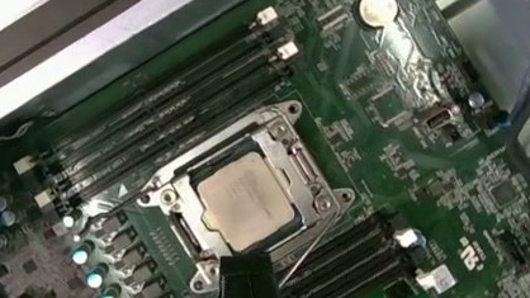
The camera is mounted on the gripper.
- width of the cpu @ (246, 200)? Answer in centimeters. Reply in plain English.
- 4.4 cm
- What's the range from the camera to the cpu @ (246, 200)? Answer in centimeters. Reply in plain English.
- That's 26.5 cm.
